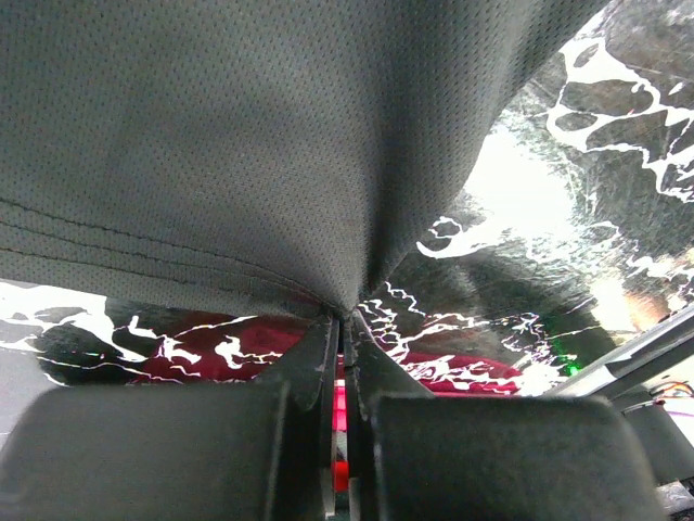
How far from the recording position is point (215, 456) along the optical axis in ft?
0.119

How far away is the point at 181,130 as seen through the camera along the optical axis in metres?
0.097

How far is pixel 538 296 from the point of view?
19.2 centimetres

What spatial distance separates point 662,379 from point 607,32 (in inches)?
12.30

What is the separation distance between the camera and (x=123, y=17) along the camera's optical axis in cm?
7.9

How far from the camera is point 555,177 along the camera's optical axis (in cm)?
13.8

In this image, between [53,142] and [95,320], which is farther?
[95,320]

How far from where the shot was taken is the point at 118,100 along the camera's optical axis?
9.0 centimetres

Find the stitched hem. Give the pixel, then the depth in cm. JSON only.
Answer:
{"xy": [217, 261], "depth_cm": 12.8}

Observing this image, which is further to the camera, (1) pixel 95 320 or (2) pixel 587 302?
(2) pixel 587 302

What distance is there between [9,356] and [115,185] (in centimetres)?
8.4

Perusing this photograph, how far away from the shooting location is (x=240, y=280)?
0.443 feet

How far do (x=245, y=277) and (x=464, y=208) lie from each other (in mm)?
75

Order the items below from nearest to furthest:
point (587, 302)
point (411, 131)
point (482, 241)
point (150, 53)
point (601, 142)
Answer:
1. point (150, 53)
2. point (411, 131)
3. point (601, 142)
4. point (482, 241)
5. point (587, 302)

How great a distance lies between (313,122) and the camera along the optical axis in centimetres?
10.3

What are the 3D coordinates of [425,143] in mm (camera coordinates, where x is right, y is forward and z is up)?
(20, 109, 31)

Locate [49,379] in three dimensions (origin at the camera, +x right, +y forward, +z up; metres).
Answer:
(-0.110, 0.154, -0.042)

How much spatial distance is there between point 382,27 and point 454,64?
1.8 centimetres
